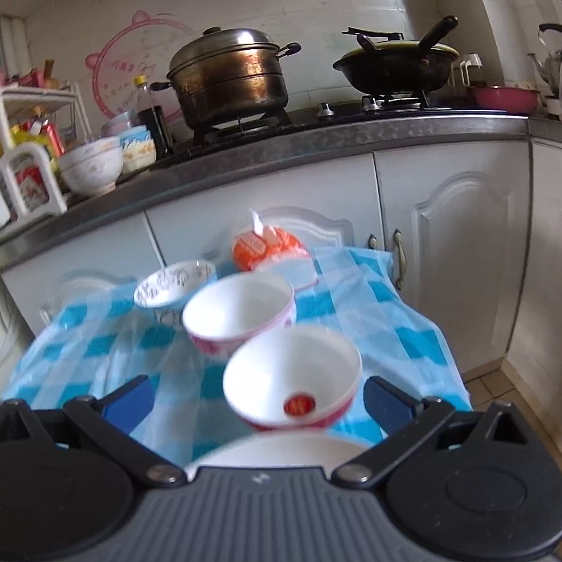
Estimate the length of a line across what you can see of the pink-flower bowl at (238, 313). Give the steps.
Actual size ≈ 12.1 cm
Edges: (189, 337), (288, 283)
Size in the image = √((288 - 189)² + (337 - 283)²) = 113 px
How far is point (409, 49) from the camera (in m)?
0.439
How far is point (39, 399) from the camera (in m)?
0.357
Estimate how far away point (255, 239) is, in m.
0.441
